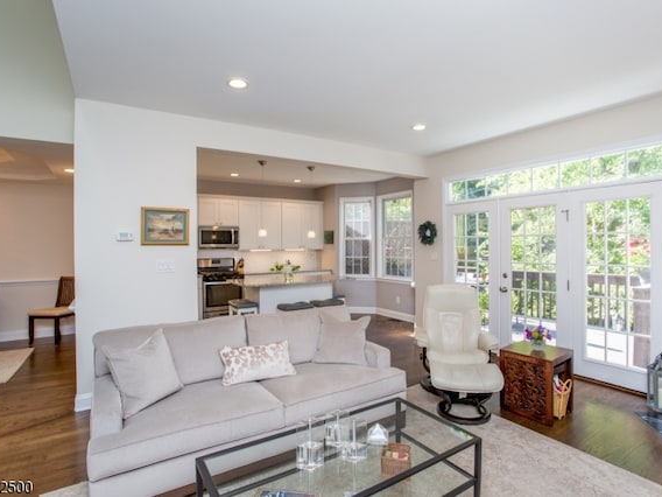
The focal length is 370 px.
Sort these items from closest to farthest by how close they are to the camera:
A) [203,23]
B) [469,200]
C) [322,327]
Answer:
[203,23] → [322,327] → [469,200]

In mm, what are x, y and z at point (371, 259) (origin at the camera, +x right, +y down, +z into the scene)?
(864, 236, 7812)

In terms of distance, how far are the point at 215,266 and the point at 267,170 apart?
2.36 m

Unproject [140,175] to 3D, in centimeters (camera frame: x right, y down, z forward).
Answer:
(-187, -71, 367)

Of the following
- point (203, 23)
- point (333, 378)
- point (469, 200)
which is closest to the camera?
point (203, 23)

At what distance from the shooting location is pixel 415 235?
612 cm

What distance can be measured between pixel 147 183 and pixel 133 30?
1.64m

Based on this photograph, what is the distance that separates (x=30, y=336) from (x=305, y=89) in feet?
18.8

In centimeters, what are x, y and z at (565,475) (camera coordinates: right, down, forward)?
(149, 143, 228)

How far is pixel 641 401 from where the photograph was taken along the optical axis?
3331 mm

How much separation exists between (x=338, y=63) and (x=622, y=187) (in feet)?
10.2

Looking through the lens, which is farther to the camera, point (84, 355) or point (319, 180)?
point (319, 180)

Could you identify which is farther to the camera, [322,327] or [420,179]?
[420,179]

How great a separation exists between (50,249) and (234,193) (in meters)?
3.28

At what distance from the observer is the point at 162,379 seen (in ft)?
8.04

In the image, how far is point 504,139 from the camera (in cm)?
467

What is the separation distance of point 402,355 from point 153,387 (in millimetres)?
3255

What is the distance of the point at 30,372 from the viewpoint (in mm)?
4362

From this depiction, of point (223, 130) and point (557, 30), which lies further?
point (223, 130)

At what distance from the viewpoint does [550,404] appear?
9.61ft

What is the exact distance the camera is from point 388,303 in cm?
746

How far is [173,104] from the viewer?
11.7 ft

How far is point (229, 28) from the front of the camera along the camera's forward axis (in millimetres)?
2321
